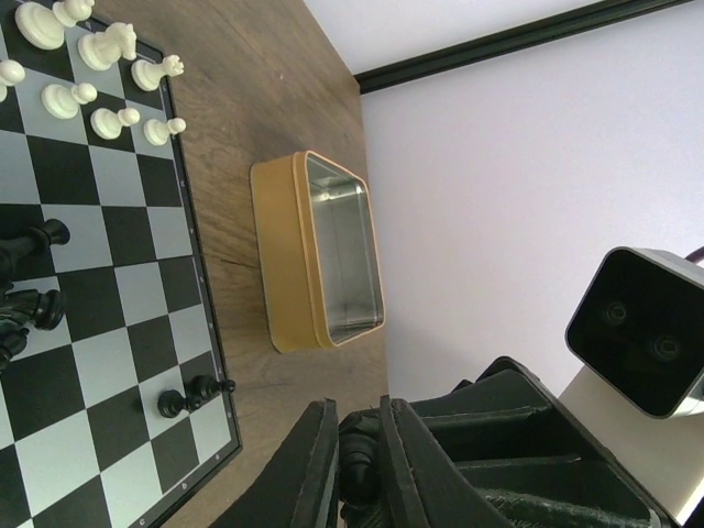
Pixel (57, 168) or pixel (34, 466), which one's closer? pixel (34, 466)
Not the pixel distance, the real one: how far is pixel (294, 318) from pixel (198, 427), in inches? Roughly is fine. 5 inches
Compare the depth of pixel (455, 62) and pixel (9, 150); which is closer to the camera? pixel (9, 150)
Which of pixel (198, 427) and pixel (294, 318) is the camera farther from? pixel (294, 318)
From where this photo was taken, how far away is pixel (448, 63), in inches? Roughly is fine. 31 inches
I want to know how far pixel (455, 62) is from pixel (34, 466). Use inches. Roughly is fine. 33 inches
